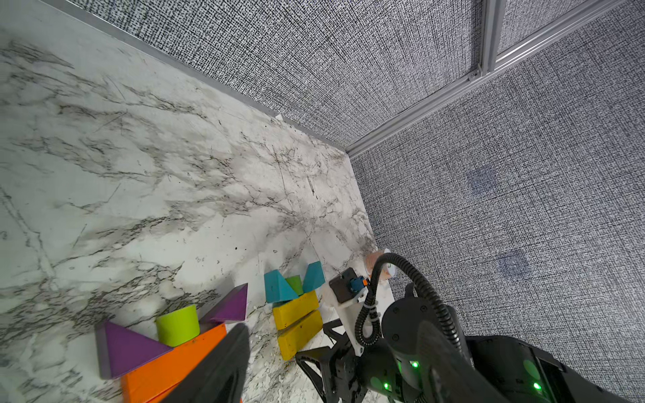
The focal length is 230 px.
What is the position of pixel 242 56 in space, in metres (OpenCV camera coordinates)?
(-0.150, -0.243, 0.394)

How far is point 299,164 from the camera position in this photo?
20.29 inches

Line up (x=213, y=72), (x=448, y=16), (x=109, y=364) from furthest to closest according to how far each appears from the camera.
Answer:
(x=448, y=16) > (x=213, y=72) > (x=109, y=364)

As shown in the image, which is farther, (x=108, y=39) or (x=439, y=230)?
(x=439, y=230)

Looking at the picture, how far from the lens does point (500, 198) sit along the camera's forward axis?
611 millimetres

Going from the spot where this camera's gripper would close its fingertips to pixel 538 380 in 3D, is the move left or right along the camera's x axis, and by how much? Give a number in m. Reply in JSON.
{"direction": "right", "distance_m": 0.175}

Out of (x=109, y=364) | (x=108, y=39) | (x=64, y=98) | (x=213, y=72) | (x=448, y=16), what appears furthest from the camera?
(x=448, y=16)

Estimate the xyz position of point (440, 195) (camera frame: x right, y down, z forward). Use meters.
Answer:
(0.339, -0.028, 0.684)

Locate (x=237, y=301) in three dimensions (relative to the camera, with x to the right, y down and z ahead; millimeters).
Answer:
(-106, 105, 262)

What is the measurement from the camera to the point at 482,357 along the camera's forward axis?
0.21m

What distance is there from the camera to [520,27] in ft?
1.78

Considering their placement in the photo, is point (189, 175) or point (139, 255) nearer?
point (139, 255)

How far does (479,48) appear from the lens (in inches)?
21.99

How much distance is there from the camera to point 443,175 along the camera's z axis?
68.2cm

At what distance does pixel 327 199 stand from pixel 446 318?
415mm

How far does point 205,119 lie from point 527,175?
748 millimetres

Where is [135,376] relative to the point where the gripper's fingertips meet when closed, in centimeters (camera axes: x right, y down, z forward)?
(-15.8, 8.1, 8.9)

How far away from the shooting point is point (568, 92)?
1.825 ft

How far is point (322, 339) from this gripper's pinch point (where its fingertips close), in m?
0.33

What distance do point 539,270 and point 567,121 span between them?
0.35m

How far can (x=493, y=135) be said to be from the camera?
0.63m

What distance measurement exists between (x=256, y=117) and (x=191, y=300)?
0.32 m

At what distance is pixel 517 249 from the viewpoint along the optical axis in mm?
588

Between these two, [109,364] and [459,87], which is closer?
[109,364]

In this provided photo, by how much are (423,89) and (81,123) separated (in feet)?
2.34

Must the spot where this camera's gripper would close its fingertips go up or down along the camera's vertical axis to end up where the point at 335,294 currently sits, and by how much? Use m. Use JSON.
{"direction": "down", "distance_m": 0.048}

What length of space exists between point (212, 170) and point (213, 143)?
0.04 meters
